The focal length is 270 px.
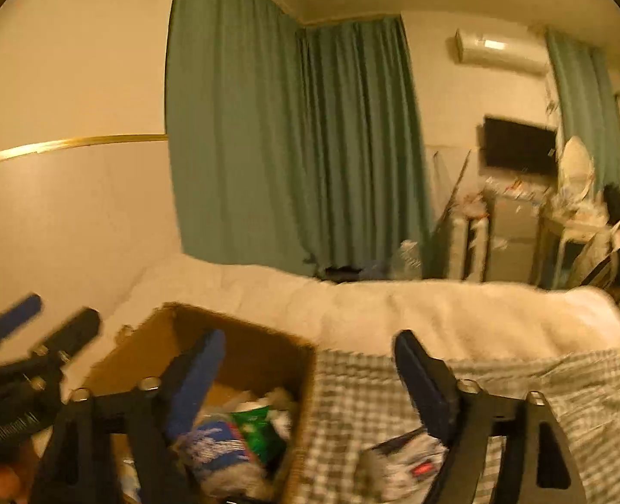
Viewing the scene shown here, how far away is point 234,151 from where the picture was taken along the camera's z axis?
4.092 ft

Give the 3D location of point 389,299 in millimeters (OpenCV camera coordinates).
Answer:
(171, 100, 549)

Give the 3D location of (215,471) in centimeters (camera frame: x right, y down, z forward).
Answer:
(-8.0, 18.4, 15.7)

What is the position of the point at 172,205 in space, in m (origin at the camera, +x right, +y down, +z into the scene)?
(-0.508, -0.173, 0.881)

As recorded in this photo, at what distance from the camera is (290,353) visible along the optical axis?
1.097 ft

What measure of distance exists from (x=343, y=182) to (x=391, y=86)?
0.989 metres

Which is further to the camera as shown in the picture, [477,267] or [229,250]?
[477,267]

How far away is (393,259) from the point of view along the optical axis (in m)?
1.854

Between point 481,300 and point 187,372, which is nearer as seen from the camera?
point 187,372

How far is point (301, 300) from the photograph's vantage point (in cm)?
56.9

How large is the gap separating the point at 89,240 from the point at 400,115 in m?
2.231

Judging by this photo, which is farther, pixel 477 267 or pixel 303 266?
pixel 303 266

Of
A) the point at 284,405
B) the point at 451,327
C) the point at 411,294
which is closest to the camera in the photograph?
the point at 284,405

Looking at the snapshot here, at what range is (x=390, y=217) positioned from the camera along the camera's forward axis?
223.0 cm

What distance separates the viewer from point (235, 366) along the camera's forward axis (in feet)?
1.192

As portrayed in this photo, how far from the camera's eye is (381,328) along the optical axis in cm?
45.8

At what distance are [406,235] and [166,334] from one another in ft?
6.962

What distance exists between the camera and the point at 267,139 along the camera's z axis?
1.516 m

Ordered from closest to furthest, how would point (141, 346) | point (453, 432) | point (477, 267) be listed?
point (453, 432)
point (141, 346)
point (477, 267)

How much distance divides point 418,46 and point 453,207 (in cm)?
147.2

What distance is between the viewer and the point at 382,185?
2188 mm

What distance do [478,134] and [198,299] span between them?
2.256 meters

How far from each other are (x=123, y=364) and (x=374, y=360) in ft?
1.205
